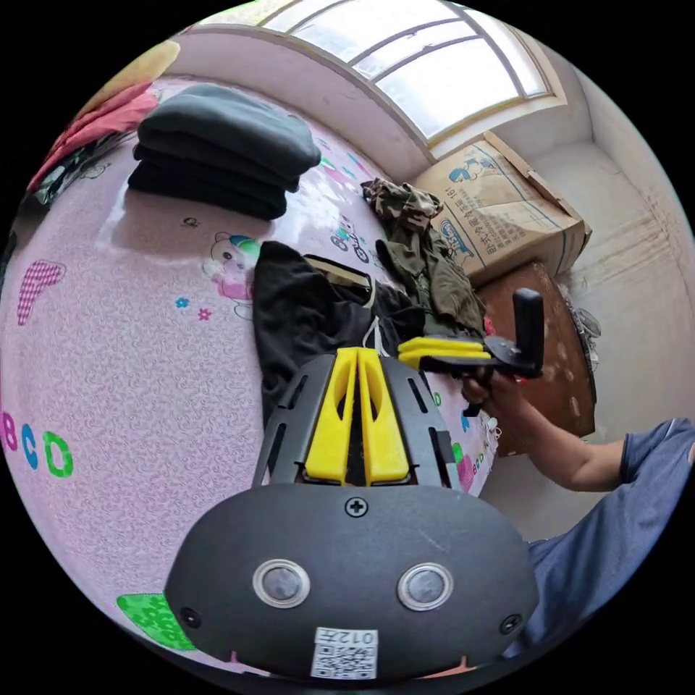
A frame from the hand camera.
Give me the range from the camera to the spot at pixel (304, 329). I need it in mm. 288 mm
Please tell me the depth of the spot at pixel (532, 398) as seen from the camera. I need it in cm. 88.2 cm
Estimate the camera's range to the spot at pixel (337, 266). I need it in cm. 37.3 cm
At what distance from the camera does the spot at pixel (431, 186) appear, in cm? 127.7 cm
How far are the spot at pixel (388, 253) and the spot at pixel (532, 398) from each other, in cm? 113.4 cm
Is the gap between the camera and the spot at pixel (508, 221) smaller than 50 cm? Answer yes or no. No
